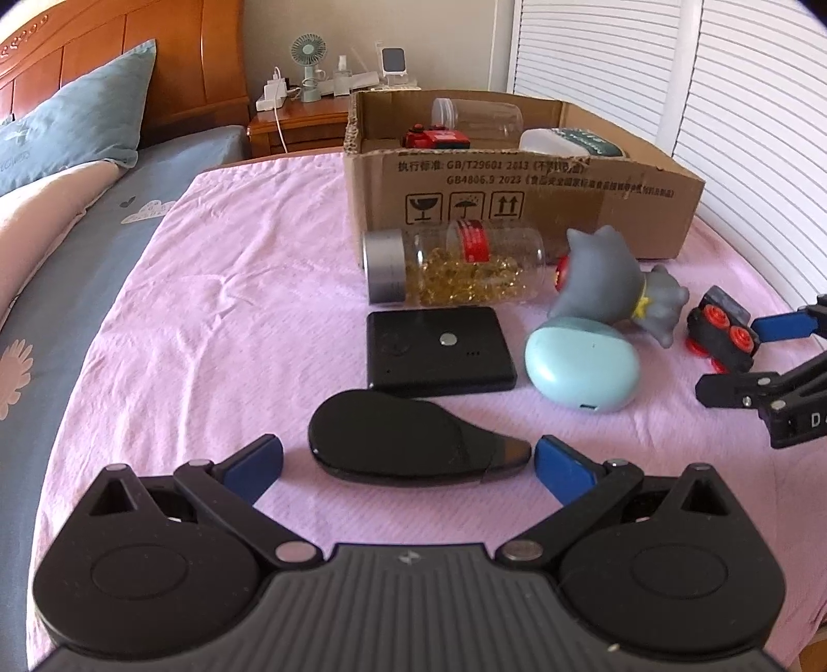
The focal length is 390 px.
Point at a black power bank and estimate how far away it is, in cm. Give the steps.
Pixel: (434, 351)
Opposite edges: (367, 356), (507, 348)
Size in pixels = sqrt((507 - 367)^2 + (356 - 348)^2) = 140 px
Real size ≈ 6.6 cm
Depth = focal length * real size / size in pixels = 390 * 6.6 / 140 = 18.4 cm
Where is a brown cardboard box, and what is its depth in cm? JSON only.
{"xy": [644, 194], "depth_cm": 20.6}
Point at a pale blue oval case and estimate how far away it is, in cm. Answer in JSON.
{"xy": [581, 362], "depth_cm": 15.8}
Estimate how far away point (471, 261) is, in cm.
18.1
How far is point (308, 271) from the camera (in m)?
0.234
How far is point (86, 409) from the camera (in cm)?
15.7
